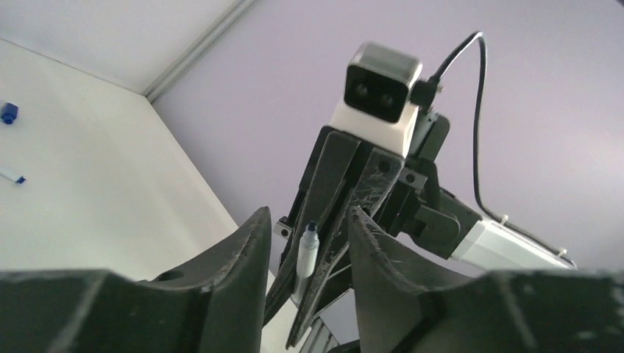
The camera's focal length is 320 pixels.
(1) From the camera, how far is pixel (37, 247)?
Solution: 32.5 centimeters.
(2) What is the distance between the camera and pixel (565, 167)?
Solution: 63.9 centimeters.
(3) Estimate the camera's range to pixel (43, 164).
Solution: 40.2 centimeters.
(4) What's the camera's distance to pixel (144, 254)?
Solution: 44.0 centimeters.
(5) How far into the scene is pixel (250, 324), counting from the camera?
Solution: 10.7 centimeters.
(6) How far away from the viewer does pixel (24, 123) sit?
Solution: 42.5 centimeters.
(7) depth from camera for pixel (11, 245)
Solution: 30.7 centimeters.
(8) Say how far pixel (37, 247) is from pixel (144, 254).
Solution: 13.0 centimeters.
